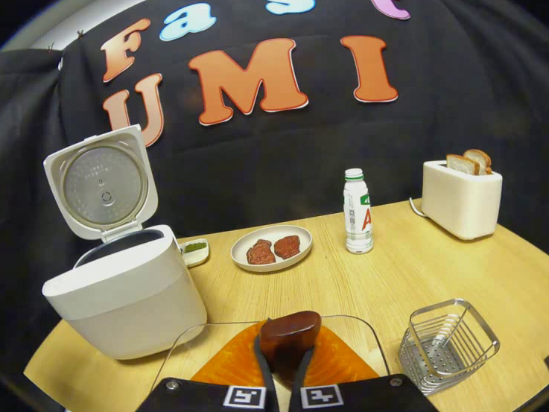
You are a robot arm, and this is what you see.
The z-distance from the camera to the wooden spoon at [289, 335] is 9.0 cm.
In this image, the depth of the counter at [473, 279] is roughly 27.7 cm.
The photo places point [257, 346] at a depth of 9.7 cm.
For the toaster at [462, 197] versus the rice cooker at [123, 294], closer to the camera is the rice cooker.
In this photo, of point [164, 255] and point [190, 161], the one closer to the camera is point [164, 255].
